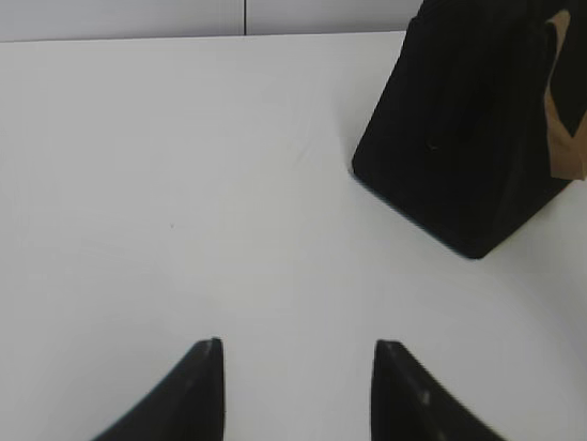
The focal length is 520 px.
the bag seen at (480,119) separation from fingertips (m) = 0.33
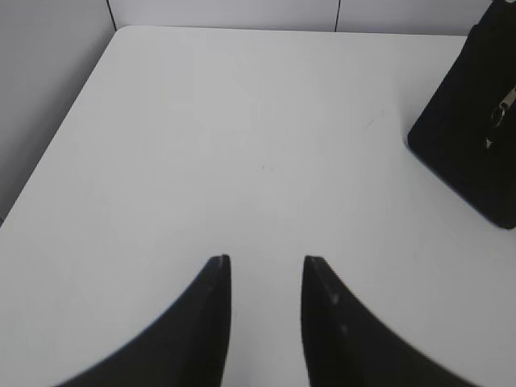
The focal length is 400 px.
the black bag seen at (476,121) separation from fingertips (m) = 0.37
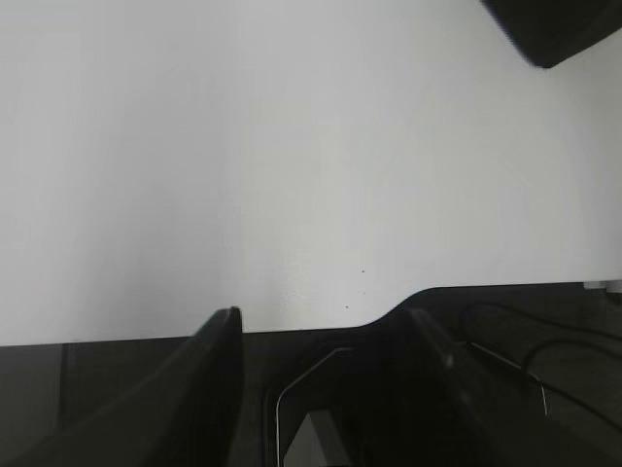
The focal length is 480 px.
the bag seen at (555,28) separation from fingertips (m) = 0.32
